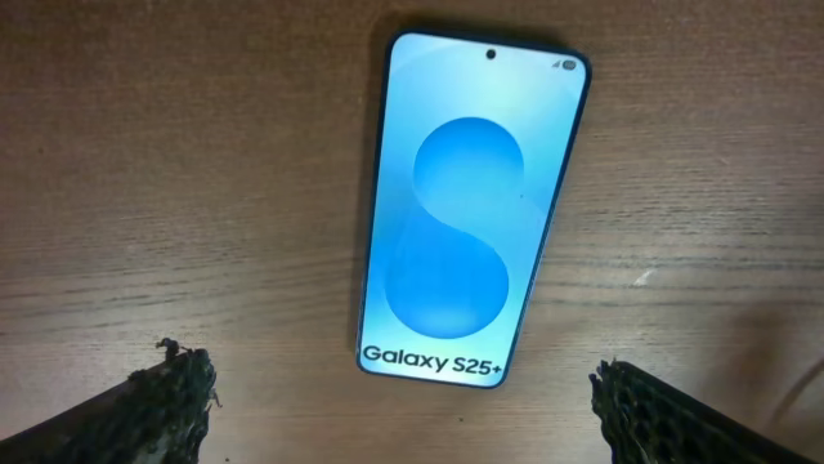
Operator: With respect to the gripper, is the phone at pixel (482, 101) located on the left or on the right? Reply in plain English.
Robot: To line up with the phone at pixel (482, 101), the gripper must shift right.
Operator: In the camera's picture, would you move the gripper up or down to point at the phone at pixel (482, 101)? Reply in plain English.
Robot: Pointing the TCP at the phone at pixel (482, 101) means moving it in the image up.
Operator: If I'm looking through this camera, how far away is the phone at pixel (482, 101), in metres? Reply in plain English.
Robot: The phone at pixel (482, 101) appears at a camera distance of 0.156 metres.
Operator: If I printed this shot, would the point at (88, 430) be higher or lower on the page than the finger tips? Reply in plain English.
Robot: The point at (88, 430) is lower in the shot.
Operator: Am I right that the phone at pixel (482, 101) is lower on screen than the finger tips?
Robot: No.
